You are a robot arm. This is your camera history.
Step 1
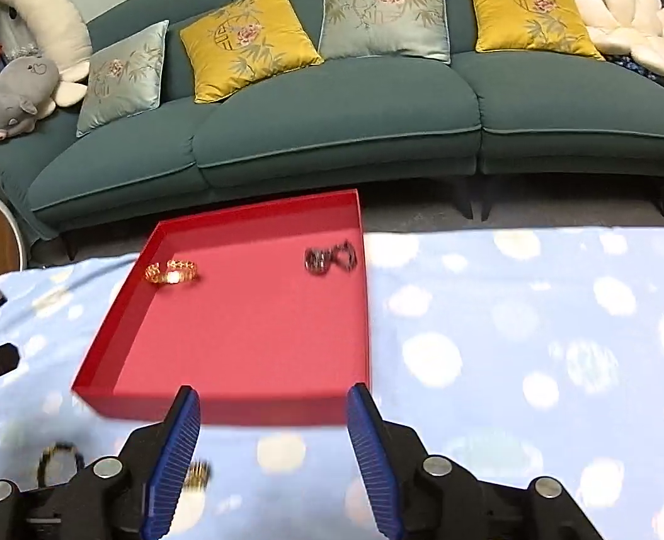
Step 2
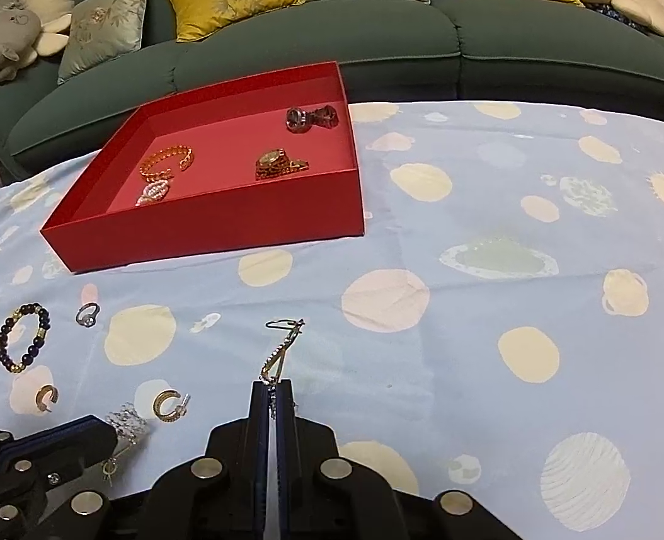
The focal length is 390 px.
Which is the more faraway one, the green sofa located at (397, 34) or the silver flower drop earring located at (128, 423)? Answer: green sofa
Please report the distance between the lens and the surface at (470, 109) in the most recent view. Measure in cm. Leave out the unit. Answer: 35.9
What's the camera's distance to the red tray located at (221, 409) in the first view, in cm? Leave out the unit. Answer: 24.8
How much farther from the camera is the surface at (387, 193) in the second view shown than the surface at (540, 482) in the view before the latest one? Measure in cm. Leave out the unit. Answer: 20.8
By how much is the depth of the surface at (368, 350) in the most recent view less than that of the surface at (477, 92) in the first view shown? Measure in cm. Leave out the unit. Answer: 61.0
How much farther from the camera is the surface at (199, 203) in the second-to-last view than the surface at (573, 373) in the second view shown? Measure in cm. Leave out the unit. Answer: 89.2
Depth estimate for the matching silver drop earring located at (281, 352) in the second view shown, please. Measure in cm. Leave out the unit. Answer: 19.1
